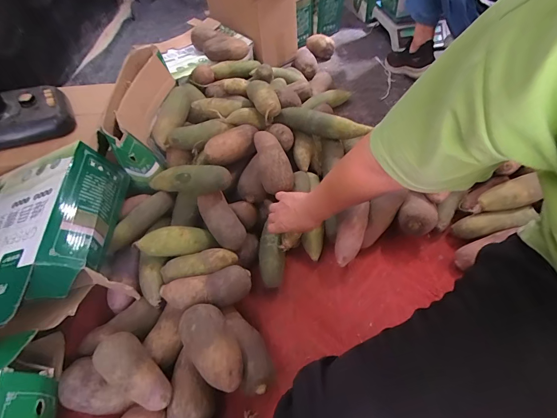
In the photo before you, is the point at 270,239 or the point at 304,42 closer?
the point at 270,239

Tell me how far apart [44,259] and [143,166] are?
0.899 feet

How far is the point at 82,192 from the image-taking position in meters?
0.616

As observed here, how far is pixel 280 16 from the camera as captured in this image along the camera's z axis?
1.221 meters

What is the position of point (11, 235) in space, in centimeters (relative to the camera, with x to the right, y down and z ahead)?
(-48.8, 4.8, 58.7)

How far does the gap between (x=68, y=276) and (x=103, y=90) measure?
0.620 m

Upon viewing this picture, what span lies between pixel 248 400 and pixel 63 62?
139.0cm

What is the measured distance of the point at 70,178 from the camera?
61.1 centimetres

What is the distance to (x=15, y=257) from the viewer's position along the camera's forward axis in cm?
54.9

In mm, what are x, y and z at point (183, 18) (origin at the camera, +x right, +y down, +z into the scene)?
(-554, -1112, 1877)

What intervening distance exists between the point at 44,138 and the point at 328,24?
3.944 ft

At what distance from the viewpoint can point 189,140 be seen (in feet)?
2.451

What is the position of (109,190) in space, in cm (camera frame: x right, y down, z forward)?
(-35.7, -3.8, 67.6)

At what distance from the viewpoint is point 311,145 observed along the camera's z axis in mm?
786

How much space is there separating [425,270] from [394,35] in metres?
1.040

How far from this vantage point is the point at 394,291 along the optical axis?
662 millimetres

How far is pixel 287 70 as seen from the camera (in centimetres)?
113.1

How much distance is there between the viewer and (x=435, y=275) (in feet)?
2.240

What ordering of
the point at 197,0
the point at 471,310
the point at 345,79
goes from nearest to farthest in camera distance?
the point at 471,310 → the point at 345,79 → the point at 197,0

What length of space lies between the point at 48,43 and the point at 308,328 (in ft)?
4.445

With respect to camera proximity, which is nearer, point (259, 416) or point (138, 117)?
point (259, 416)

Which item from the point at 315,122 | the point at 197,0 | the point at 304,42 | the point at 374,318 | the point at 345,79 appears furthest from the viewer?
the point at 197,0

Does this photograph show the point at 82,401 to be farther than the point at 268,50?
No
